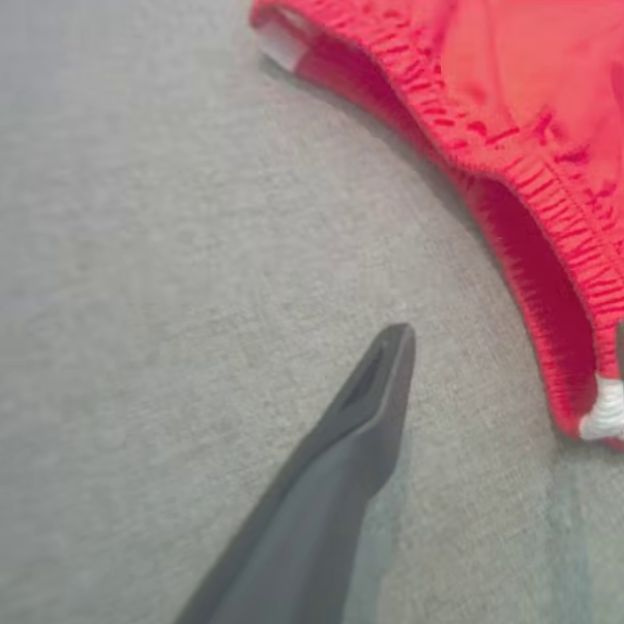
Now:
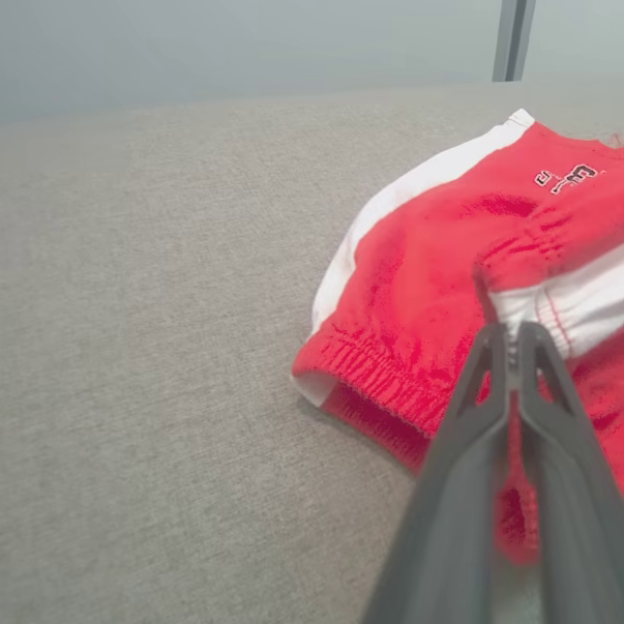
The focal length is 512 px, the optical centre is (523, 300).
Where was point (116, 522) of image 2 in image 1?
[176, 307]
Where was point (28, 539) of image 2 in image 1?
[68, 321]
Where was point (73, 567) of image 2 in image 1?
[129, 354]
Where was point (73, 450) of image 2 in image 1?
[113, 226]
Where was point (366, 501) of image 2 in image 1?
[466, 308]
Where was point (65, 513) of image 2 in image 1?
[112, 295]
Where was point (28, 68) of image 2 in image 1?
out of view
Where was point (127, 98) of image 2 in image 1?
out of view
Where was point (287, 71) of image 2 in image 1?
out of view
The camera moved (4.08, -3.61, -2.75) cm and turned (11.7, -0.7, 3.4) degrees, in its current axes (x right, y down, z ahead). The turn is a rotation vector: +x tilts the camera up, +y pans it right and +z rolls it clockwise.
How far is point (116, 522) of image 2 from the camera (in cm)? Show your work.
Same point in image 1: (176, 307)
Lens distortion: too large to triangulate
Depth: about 15.4 cm
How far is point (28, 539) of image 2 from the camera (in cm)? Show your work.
Same point in image 1: (68, 321)
Lens distortion: too large to triangulate
Depth: about 14.4 cm
